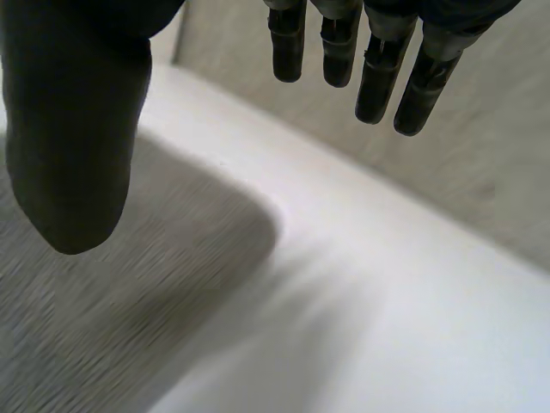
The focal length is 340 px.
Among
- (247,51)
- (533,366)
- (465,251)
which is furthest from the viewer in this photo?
(247,51)

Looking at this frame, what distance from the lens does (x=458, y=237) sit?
524mm

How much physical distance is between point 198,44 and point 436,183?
63.8cm

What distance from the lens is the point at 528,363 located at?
0.344 m

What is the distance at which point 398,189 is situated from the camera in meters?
0.606

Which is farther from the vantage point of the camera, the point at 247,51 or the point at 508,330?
the point at 247,51

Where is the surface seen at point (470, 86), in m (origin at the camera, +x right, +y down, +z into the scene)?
(0.308, -0.182, 0.521)

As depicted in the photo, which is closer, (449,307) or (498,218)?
(449,307)

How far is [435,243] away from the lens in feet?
1.606

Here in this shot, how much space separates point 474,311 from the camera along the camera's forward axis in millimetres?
388

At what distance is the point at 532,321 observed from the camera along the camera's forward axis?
40.1 centimetres

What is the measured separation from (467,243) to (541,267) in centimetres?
12.1

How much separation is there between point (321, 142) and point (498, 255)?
36.5cm

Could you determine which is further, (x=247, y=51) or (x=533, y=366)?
(x=247, y=51)

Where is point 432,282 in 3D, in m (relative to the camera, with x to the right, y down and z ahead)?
(0.195, 0.096, 0.409)

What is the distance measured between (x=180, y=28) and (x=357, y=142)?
0.544 m

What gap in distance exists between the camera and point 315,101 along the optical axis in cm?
68.1

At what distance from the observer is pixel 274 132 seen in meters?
0.665

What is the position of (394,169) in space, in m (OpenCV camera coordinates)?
(0.224, -0.062, 0.621)

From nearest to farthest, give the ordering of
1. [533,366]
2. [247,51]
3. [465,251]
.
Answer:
[533,366], [465,251], [247,51]

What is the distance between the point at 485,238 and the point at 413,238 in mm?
162

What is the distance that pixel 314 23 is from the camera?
0.650 metres

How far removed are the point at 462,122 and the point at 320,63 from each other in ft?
0.918
